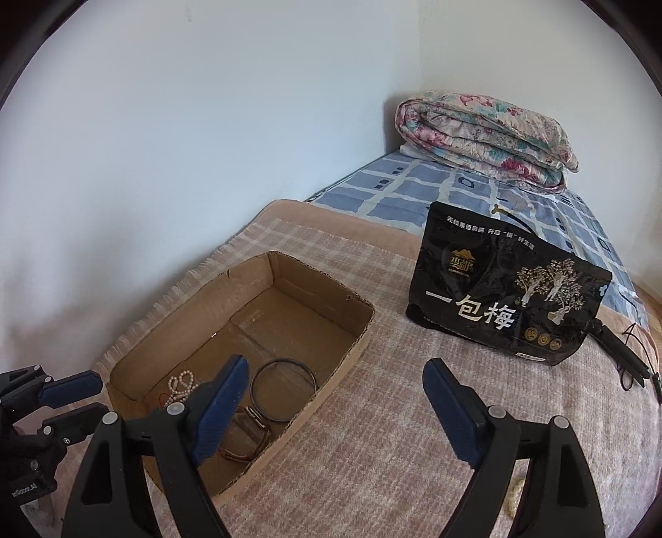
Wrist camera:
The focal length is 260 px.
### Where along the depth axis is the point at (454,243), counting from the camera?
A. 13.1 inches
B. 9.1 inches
B.

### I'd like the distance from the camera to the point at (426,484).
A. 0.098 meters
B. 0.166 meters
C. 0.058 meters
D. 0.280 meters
B.

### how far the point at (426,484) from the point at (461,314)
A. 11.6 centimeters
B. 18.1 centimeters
B.

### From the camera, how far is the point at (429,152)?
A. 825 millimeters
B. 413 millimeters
A.

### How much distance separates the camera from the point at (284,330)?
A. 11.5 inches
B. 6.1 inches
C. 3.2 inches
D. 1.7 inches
A.

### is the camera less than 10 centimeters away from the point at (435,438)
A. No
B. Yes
A.

